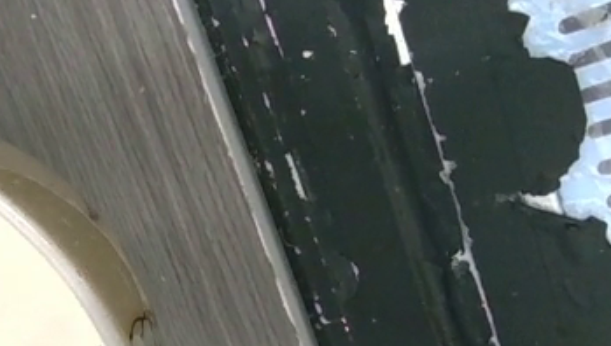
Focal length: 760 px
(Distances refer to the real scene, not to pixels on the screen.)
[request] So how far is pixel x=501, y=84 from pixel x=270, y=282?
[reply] 10.5 centimeters.
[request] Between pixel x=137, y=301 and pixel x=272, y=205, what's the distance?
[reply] 16.3 centimeters.
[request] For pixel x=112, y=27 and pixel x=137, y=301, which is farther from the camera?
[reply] Pixel x=112, y=27.
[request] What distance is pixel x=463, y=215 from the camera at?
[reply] 26.4 centimeters.
